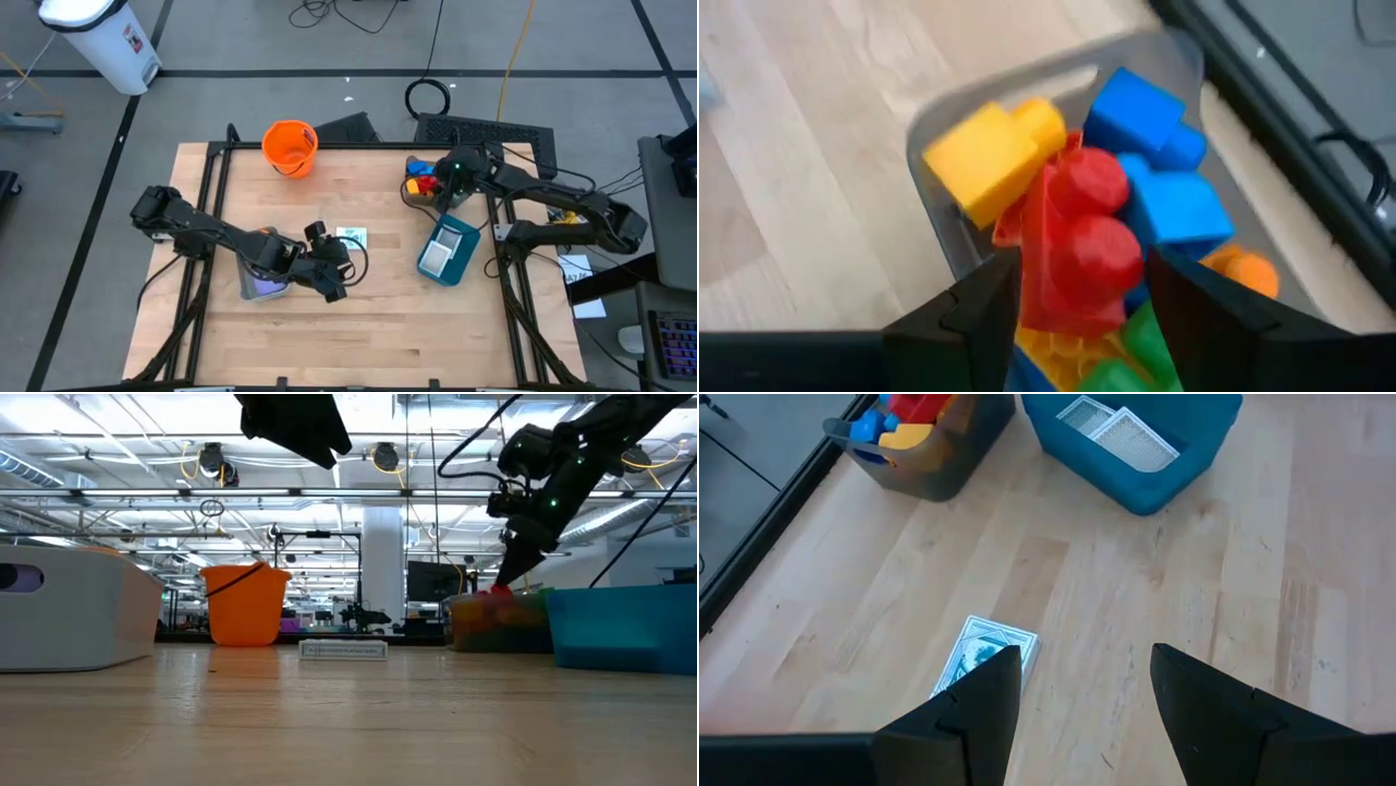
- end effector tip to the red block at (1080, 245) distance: 0.4 centimeters.
